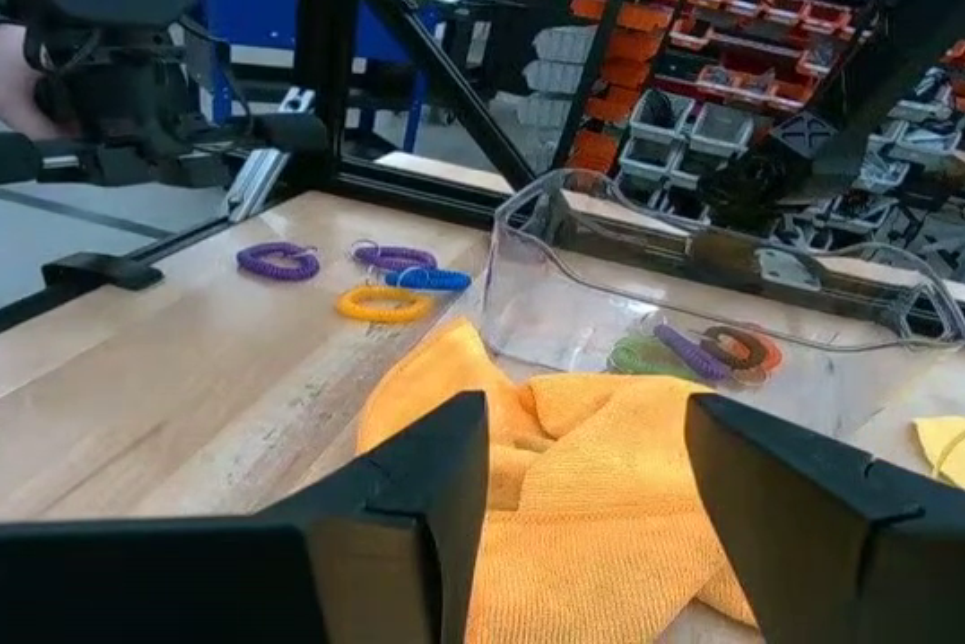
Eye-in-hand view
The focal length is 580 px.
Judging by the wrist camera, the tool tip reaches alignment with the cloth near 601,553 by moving down.
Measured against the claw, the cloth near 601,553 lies right.
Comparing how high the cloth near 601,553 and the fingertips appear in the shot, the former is lower.
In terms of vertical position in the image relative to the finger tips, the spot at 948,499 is further down.
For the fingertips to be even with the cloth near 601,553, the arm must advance 4 inches.
